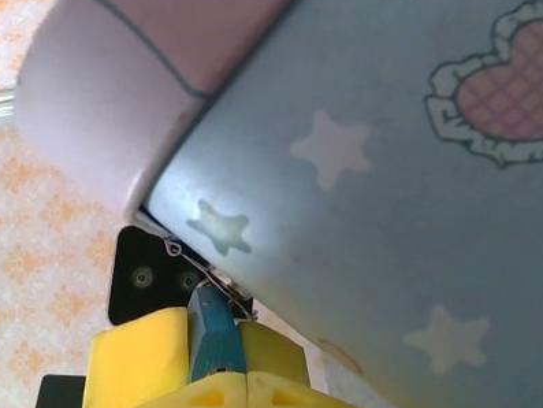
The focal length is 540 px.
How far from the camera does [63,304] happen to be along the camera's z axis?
2.513 ft

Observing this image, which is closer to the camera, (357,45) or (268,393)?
(357,45)

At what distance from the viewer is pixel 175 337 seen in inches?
4.54

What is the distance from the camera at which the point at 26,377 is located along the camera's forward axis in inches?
28.92

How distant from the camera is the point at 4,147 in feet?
2.705

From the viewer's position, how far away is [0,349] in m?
0.742

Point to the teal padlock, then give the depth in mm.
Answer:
(209, 337), 108 mm

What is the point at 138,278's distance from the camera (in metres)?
0.202

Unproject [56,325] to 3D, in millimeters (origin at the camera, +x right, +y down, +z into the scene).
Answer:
(-309, 174, 757)

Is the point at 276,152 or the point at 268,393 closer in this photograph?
the point at 276,152

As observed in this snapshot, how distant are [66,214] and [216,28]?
809 millimetres

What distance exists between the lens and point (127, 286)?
0.657 ft

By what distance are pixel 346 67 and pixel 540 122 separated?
0.021m

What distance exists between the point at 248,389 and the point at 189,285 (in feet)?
0.418

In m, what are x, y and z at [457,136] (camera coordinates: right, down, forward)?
(0.019, -0.007, 0.056)

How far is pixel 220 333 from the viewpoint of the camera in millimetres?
109

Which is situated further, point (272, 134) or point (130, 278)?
point (130, 278)
